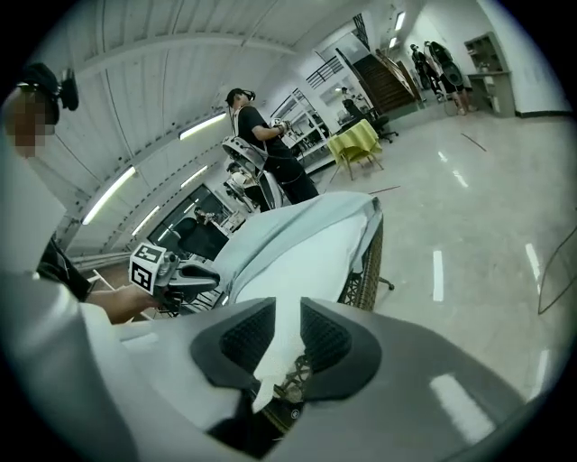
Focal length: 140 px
The estimated depth of point x=179, y=154 from the camera is 2.82 m.
The estimated depth of point x=203, y=149 from the camera is 3.63 m.
The estimated depth of point x=370, y=138 from the camera is 1.37 m.
In this photo, of point x=393, y=196 and point x=167, y=170, the one closer to the camera is point x=393, y=196.
